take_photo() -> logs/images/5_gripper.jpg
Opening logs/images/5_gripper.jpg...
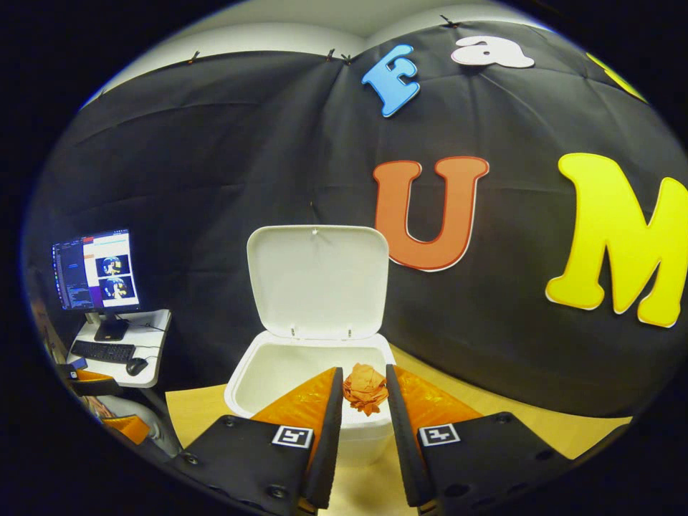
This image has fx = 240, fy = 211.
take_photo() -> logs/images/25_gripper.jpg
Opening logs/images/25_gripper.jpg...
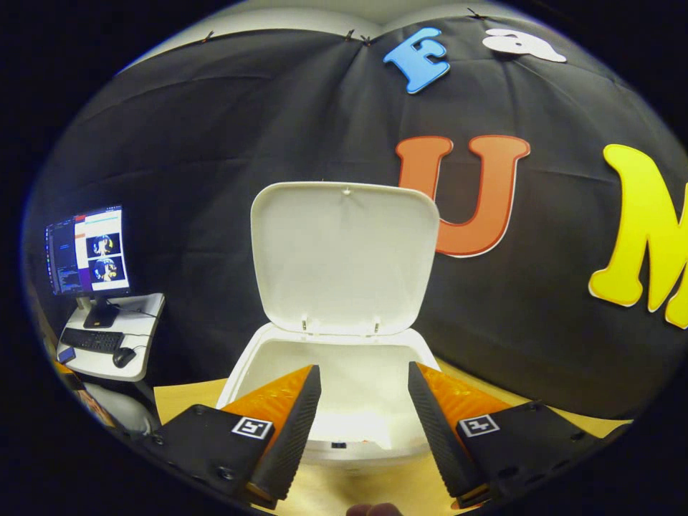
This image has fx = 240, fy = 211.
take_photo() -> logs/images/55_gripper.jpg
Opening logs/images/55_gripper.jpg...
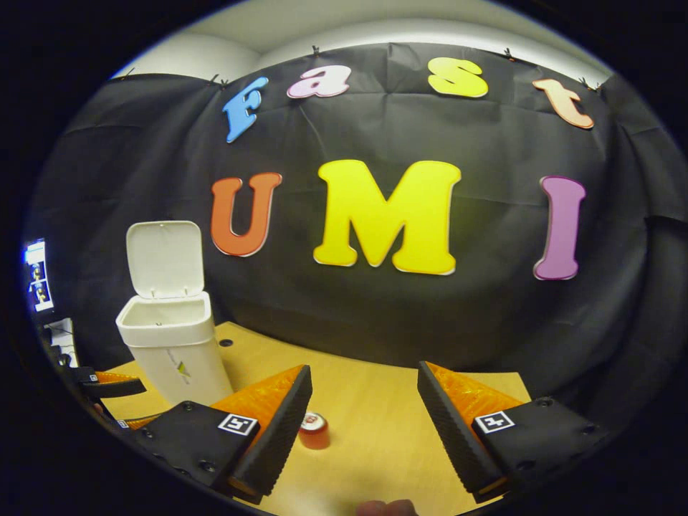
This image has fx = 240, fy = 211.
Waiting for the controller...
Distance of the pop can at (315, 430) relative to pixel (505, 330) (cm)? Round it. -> 52 cm
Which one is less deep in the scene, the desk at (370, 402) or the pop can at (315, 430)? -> the pop can
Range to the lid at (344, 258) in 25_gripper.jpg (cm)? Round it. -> 23 cm
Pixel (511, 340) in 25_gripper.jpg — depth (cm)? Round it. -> 34 cm
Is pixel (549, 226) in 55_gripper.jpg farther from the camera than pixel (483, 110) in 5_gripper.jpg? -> yes
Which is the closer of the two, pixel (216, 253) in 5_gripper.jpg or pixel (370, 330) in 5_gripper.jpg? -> pixel (370, 330) in 5_gripper.jpg
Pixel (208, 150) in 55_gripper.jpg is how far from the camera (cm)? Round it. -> 76 cm
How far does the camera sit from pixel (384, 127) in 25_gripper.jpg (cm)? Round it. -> 56 cm
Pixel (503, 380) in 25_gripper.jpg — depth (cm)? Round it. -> 35 cm
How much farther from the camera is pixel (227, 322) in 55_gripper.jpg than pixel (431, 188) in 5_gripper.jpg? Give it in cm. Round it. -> 32 cm
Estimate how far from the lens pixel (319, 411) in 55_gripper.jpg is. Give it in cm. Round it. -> 41 cm
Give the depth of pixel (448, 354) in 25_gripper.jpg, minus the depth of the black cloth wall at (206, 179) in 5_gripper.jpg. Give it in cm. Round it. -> -32 cm
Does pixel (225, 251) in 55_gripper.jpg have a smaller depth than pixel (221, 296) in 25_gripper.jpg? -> yes
